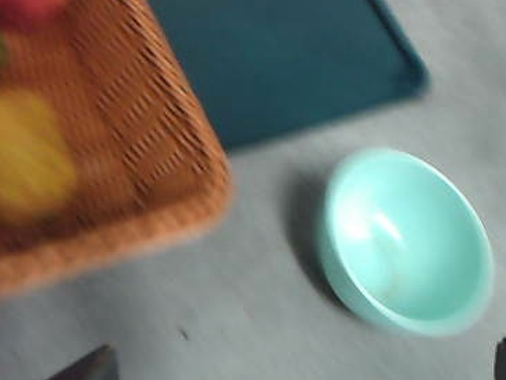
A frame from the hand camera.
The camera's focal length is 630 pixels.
- Up or down, and how much, to bring the fingers in line with the tray at [288, 41] in the wrist camera picture? A rough figure will do. Write numbers in words.
- up: twenty millimetres
- Camera view: the tray at [288, 41] left or right of the gripper?
- left
- To grab the bowl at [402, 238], do I steer left or right?
- right
